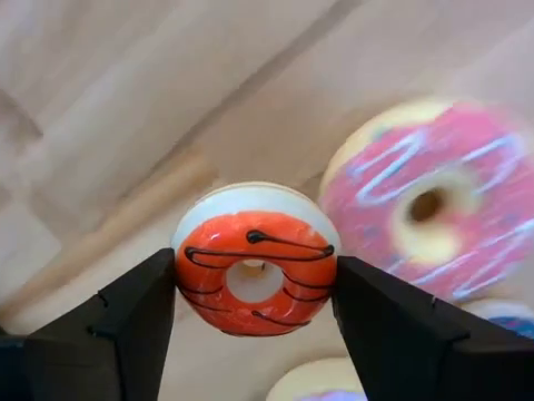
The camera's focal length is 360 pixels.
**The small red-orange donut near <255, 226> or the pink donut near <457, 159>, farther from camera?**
The pink donut.

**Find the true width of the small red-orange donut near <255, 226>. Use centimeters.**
4.1 centimeters.

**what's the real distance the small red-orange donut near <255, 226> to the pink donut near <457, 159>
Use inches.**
3.2 inches.

